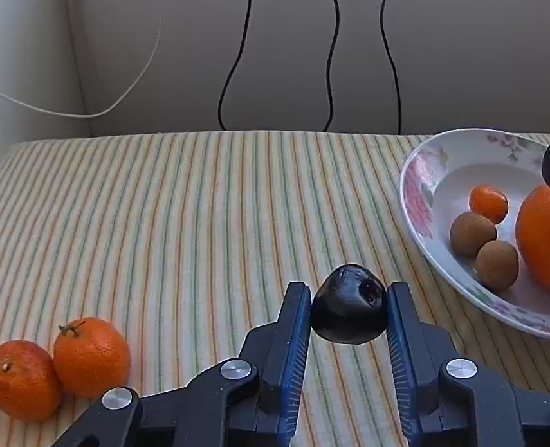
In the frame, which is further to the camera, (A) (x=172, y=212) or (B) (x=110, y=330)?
(A) (x=172, y=212)

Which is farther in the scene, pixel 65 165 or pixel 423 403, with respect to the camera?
pixel 65 165

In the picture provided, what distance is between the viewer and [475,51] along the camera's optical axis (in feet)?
1.34

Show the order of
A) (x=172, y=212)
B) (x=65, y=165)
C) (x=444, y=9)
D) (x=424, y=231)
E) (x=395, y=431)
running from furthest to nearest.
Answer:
(x=444, y=9) → (x=65, y=165) → (x=172, y=212) → (x=424, y=231) → (x=395, y=431)

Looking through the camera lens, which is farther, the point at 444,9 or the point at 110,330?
the point at 444,9

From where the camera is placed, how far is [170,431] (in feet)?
0.23

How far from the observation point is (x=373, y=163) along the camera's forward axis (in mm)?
279

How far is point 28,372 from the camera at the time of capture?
14.1cm

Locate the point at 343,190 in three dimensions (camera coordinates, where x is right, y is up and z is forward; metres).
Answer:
(0.045, 0.022, 0.257)

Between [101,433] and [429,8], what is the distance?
0.46 meters

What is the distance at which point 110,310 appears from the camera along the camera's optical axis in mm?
195

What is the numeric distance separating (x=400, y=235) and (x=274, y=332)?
152 millimetres

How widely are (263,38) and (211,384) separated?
0.38m

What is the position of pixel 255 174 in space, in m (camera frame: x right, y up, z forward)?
(-0.014, 0.033, 0.268)

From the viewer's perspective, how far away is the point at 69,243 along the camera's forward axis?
225mm

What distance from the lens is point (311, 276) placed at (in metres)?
0.21

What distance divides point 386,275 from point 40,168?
266 millimetres

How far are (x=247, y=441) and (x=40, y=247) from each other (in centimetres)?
21.0

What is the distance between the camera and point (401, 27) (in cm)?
39.1

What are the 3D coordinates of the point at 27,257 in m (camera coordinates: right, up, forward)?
(-0.159, -0.024, 0.215)

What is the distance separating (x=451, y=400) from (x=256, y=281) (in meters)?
0.15

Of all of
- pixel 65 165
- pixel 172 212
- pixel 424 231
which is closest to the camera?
pixel 424 231

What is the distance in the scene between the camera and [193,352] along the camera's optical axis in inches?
7.11
